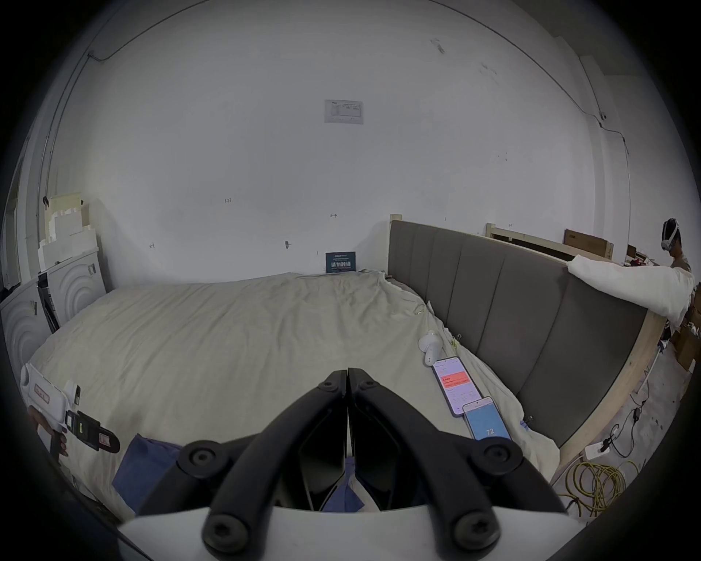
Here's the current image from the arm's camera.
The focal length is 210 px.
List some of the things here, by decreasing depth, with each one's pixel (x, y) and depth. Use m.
1. dark blue box: [336, 262]; 1.218 m
2. white paper sign: [336, 111]; 0.920 m
3. smartphone: [459, 389]; 0.372 m
4. smartphone: [482, 416]; 0.291 m

